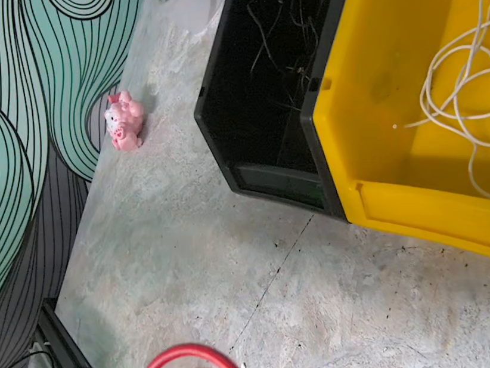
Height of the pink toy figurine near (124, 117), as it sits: 4.0cm
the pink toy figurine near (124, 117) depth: 50.2cm
